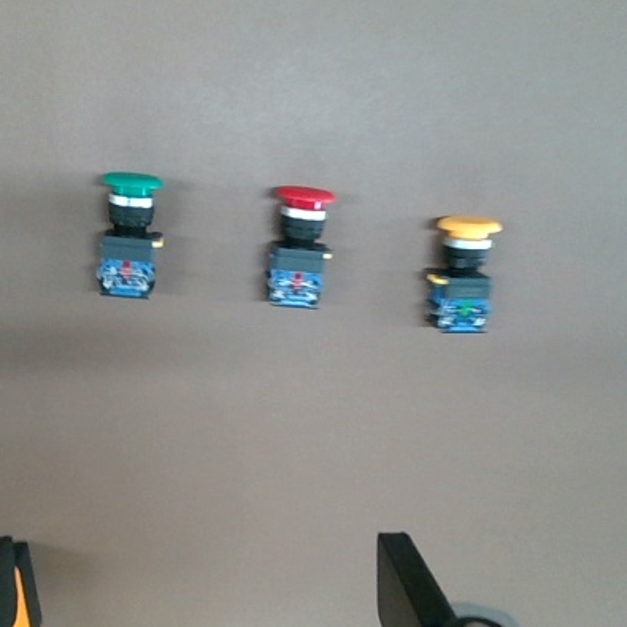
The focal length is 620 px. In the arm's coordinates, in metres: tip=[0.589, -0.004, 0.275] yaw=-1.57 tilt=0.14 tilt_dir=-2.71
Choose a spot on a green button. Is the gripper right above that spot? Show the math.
Green button: pixel (129, 237)
Spot straight below the gripper: (193, 310)
Offset right in the picture: about -0.040 m
Offset up in the picture: about 0.055 m
Picture right, in the arm's axes = (cos(yaw), sin(yaw)) = (cos(-1.57), sin(-1.57)) = (0.001, -1.000)
Picture up, in the arm's axes = (-sin(yaw), cos(yaw)) = (1.000, 0.001)
Move = offset right * picture right + offset up * picture up = -0.040 * (0.001, -1.000) + 0.055 * (1.000, 0.001) = (0.055, 0.040) m
Target = tip + move = (0.589, -0.004) + (0.055, 0.040) = (0.644, 0.036) m
Length of the move = sqrt(0.055^2 + 0.040^2) = 0.068 m
Lined up (within 0.02 m)? 0.068 >= 0.02, so no
